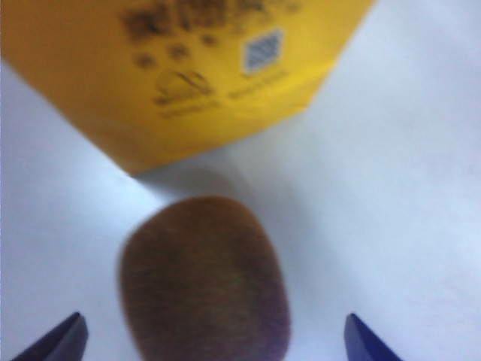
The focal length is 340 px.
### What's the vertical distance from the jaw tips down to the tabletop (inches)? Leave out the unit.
2.4

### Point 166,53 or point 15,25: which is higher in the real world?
point 15,25

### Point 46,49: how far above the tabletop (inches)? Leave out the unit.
4.1

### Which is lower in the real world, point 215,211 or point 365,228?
point 365,228

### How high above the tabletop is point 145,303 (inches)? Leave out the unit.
1.8

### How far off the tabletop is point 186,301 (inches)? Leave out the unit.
1.8

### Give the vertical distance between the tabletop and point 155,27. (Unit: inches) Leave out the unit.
3.9

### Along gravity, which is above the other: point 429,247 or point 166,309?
point 166,309

